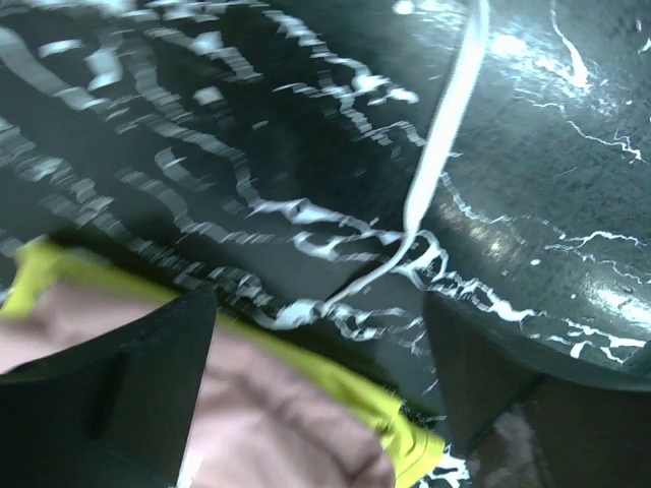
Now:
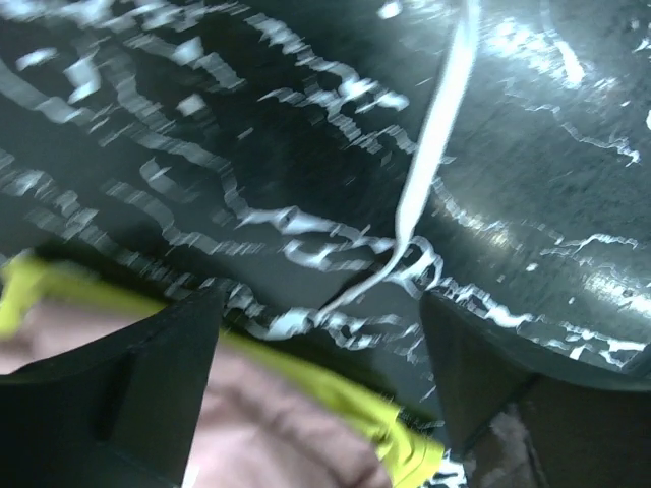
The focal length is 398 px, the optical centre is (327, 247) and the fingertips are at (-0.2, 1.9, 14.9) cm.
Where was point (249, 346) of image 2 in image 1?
[256, 334]
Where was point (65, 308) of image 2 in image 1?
[79, 292]
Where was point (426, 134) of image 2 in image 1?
[435, 128]
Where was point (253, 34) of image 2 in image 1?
[271, 26]
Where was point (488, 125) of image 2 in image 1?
[497, 120]
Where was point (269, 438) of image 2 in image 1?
[274, 424]
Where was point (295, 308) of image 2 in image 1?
[302, 299]
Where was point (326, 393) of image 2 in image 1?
[330, 383]
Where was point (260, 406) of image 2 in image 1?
[266, 393]
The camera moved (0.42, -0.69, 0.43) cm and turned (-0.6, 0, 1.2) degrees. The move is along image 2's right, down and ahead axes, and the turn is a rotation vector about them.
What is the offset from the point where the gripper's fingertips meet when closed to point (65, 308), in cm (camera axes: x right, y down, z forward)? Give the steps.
In image 1: (79, 292)
Lens distortion: small
Without the rotation = (79, 292) rotated by (0.6, 0, -1.2) degrees = (80, 293)
Disparity in x = 80 - 65 = 15 px
Pixels from centre = 80 - 327 = -247 px
Depth = (focal length × move right - pixels from centre × move ahead) / disparity = (398 × 0.42 - (-247) × 0.43) / 15 = (167.16 - (-106.21)) / 15 = 273.37 / 15 = 18.2 cm
Right of the camera = (x - centre x) × depth / focal length = (65 - 327) × 18.2 / 398 = -12.0 cm
Down from the camera = (y - centre y) × depth / focal length = (308 - 247) × 18.2 / 398 = 2.8 cm
From the fingertips = (right, down, depth) - fingertips = (-12.0, 2.8, 18.2) - (-0.2, 1.9, 14.9) = (-11.8, 0.9, 3.3) cm
Would closing now pinch that exact spot? no
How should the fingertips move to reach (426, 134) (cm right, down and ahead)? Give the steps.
In image 1: (435, 128)
Lens distortion: small, but the shift is too small to rely on once the turn is undone
Depth ≈ 16.8 cm
Right of the camera = (x - centre x) × depth / focal length = (426 - 327) × 16.8 / 398 = 4.2 cm
Down from the camera = (y - centre y) × depth / focal length = (134 - 247) × 16.8 / 398 = -4.8 cm
From the fingertips = (right, down, depth) - fingertips = (4.2, -4.8, 16.8) - (-0.2, 1.9, 14.9) = (4.4, -6.7, 1.9) cm
Would closing now pinch that exact spot? no
